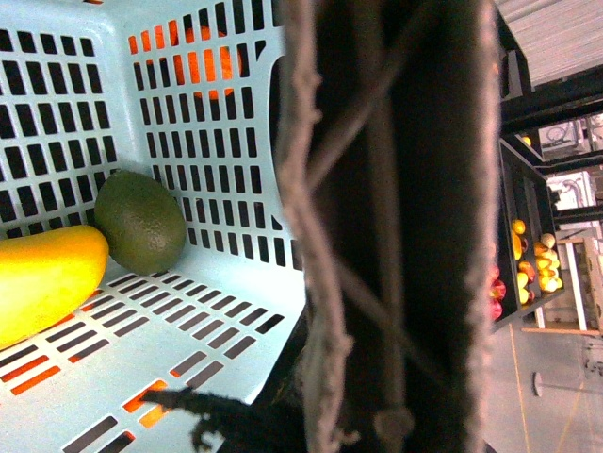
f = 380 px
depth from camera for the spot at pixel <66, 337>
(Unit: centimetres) approximately 23.5 centimetres
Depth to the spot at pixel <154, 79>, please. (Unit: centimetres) approximately 28.2 centimetres
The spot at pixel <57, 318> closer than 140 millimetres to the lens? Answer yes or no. no
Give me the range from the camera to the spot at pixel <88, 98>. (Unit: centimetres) approximately 28.3 centimetres
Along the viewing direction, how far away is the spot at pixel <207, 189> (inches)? approximately 11.6 inches
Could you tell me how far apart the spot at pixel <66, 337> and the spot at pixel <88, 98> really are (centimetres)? approximately 17.5 centimetres
